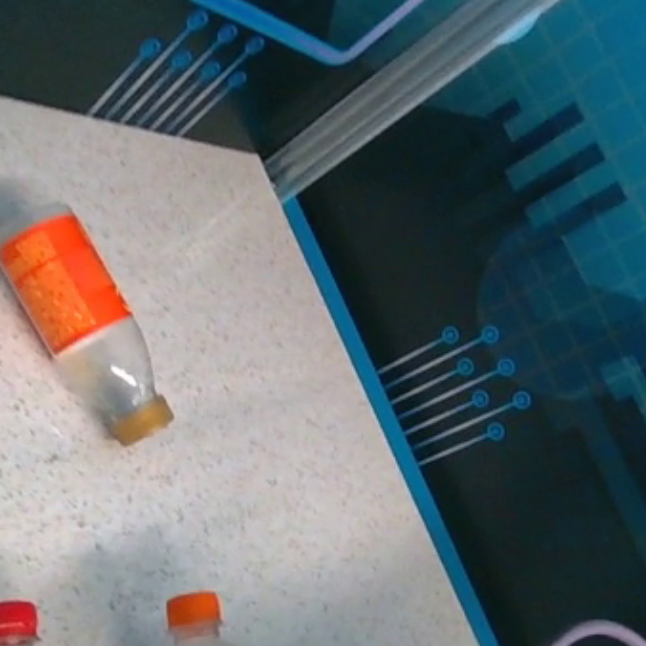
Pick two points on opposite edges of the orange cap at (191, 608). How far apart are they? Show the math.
Real size ≈ 3.1 cm
Endpoints: (166, 612), (221, 605)
Size in the image = sqrt((221 - 166)^2 + (612 - 605)^2) = 55 px
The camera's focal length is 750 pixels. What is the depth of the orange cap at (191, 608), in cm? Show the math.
Depth = focal length * real size / size in the image = 750 * 3.1 / 55 = 42.3 cm
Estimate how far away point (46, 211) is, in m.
0.463
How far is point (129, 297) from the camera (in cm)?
57.3
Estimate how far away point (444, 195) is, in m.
0.769
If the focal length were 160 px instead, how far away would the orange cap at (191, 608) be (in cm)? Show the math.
Depth = focal length * real size / size in the image = 160 * 3.1 / 55 = 9.0 cm
